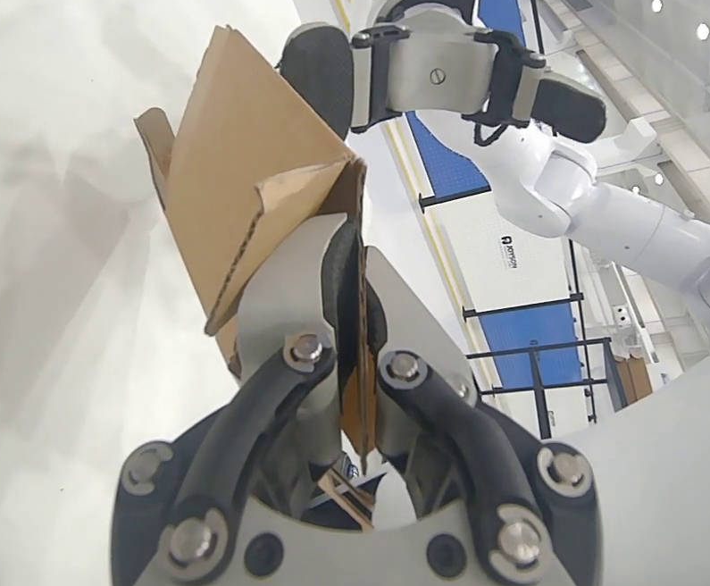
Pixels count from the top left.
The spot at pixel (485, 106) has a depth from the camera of 23.3 centimetres.
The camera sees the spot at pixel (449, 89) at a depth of 22.9 centimetres.
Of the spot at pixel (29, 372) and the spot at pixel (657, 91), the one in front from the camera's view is the spot at pixel (29, 372).
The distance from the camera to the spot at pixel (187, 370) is 31.8 centimetres.
